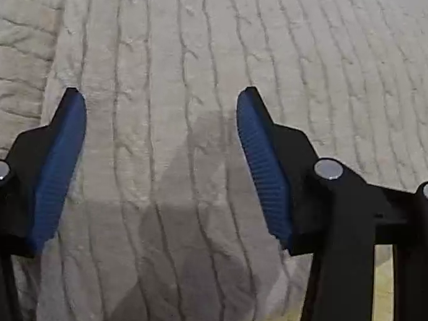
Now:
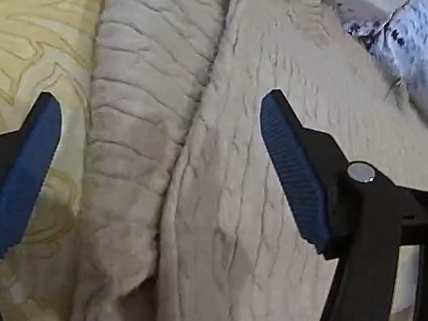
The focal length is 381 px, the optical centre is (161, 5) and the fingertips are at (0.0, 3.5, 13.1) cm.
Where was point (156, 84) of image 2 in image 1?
[8, 6]
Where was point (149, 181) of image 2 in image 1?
[14, 104]
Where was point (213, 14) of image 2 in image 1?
out of view
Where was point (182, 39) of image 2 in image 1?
out of view
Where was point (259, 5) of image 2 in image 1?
out of view
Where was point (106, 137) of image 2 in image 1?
out of view
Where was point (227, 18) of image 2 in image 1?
out of view
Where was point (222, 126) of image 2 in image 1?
[92, 26]
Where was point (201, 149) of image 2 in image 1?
[68, 57]
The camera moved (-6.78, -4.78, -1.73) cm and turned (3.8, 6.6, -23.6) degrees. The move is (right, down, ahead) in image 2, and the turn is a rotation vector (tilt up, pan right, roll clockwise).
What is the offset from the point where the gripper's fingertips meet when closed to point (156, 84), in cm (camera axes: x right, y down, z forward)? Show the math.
Same point in image 1: (8, 6)
Lens distortion: noticeable, but triangulation still works here
Corrected for the turn = (8, 6) rotated by (-3.8, -6.6, 23.6) degrees = (-36, -42)
Disparity in x = -36 - 156 = -192 px
Pixels from centre = -36 - 161 = -197 px
Depth = (focal length · move right - pixels from centre · move ahead) / disparity = (381 · (-6.78) - (-197) · (-1.73)) / (-192) = (-2583.18 - 340.81) / (-192) = -2923.99 / (-192) = 15.2 cm
Right of the camera = (x - centre x) · depth / focal length = (156 - 161) · 15.2 / 381 = -0.2 cm
Down from the camera = (y - centre y) · depth / focal length = (84 - 5) · 15.2 / 381 = 3.2 cm
From the fingertips = (right, down, depth) - fingertips = (-0.2, 3.2, 15.2) - (0.0, 3.5, 13.1) = (-0.2, -0.3, 2.1) cm
Is that point where the fingertips would close? no
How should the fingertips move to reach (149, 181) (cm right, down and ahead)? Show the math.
Same point in image 1: (14, 104)
Lens distortion: noticeable, but triangulation still works here
Corrected for the turn = (14, 104) rotated by (-3.8, -6.6, 23.6) degrees = (-76, 55)
Disparity in x = -76 - 149 = -225 px
Pixels from centre = -76 - 161 = -237 px
Depth = (focal length · move right - pixels from centre · move ahead) / disparity = (381 · (-6.78) - (-237) · (-1.73)) / (-225) = (-2583.18 - 410.01) / (-225) = -2993.19 / (-225) = 13.3 cm
Right of the camera ≈ -0.5 cm
Down from the camera ≈ 6.6 cm
From the fingertips = (right, down, depth) - fingertips = (-0.5, 6.6, 13.3) - (0.0, 3.5, 13.1) = (-0.5, 3.1, 0.2) cm
Is that point where the fingertips would close? no
